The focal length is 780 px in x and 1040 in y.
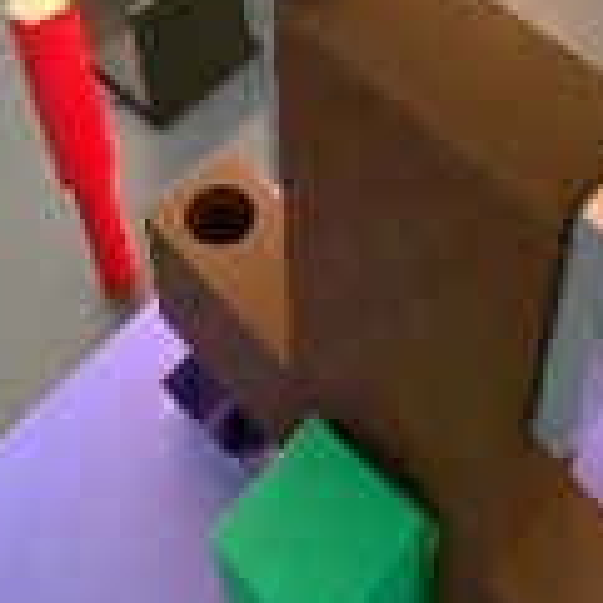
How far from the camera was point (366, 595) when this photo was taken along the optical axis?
0.143m

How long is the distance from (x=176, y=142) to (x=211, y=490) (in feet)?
0.669

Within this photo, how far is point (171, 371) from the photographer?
0.249 m

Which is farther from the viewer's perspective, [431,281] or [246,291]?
[246,291]

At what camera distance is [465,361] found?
0.441 ft

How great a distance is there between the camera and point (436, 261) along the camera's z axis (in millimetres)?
131

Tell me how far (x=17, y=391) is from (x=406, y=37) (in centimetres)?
23.6

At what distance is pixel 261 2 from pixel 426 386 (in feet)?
0.198

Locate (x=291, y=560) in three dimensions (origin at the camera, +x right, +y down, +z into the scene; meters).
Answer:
(-0.002, 0.037, 0.148)

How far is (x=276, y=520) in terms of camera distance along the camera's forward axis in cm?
15.3

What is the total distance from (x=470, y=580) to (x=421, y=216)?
65 millimetres

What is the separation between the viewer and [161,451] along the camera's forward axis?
0.232m

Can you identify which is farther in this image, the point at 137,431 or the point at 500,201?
the point at 137,431

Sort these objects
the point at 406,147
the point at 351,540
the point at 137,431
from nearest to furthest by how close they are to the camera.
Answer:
the point at 406,147
the point at 351,540
the point at 137,431

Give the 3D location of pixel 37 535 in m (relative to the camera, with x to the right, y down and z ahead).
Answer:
(-0.073, 0.049, 0.221)

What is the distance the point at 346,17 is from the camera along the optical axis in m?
0.139

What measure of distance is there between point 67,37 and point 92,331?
0.312 ft

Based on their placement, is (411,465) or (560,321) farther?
(411,465)

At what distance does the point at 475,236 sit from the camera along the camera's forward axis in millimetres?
121

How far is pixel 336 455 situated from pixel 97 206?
7.39 inches

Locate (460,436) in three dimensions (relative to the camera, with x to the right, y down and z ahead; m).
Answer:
(0.030, 0.019, 0.144)

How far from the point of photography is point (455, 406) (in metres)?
0.142

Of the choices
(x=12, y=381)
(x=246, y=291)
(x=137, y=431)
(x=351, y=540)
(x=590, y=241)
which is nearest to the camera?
(x=590, y=241)
